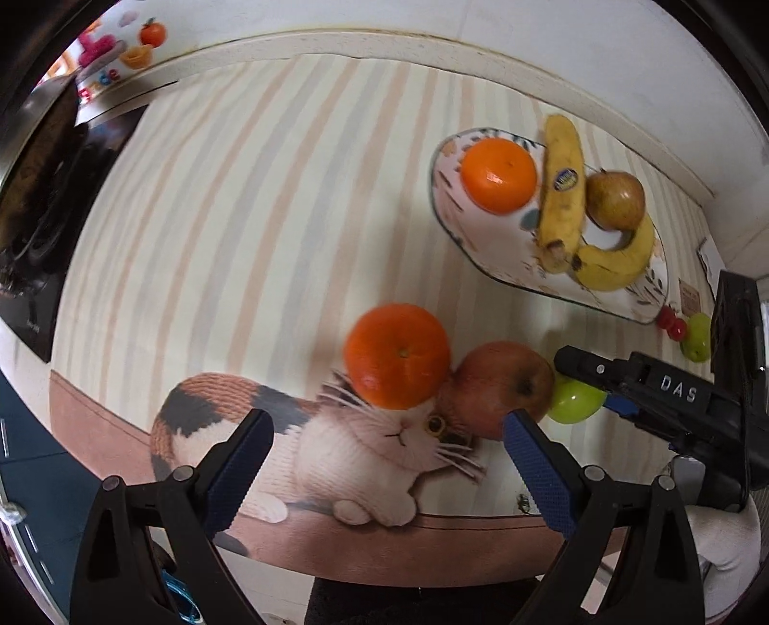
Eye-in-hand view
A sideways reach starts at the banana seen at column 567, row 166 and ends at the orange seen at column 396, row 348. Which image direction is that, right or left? left
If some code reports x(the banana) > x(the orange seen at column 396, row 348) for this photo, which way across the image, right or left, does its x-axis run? right
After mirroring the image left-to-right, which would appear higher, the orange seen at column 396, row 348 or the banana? the banana
